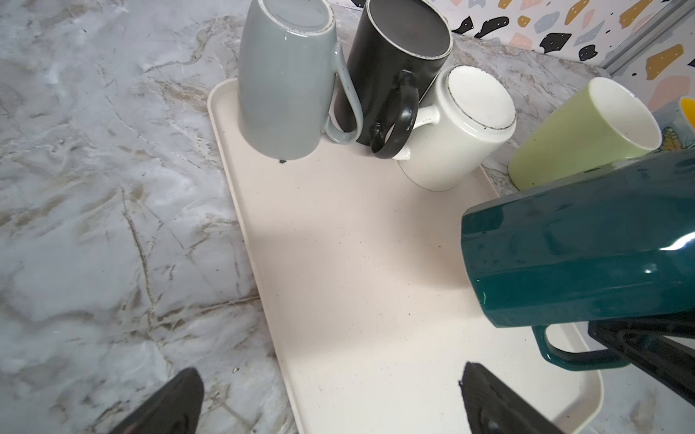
measured depth of the spot at [227, 276]: 191 millimeters
the upside-down white ceramic mug at [458, 124] or the upright pale green mug at [585, 132] in front: the upside-down white ceramic mug
estimated 3D distance, the teal glazed ceramic mug at [589, 247] to the spot at [294, 43]: 194 millimeters
measured depth of the flat beige rectangular tray at [349, 270]: 221 millimeters
the teal glazed ceramic mug at [589, 247] observed depth: 136 millimeters
distant one of the spot at [91, 184], the spot at [126, 408]: the spot at [91, 184]
camera-to-spot at [294, 43] distance: 167 millimeters
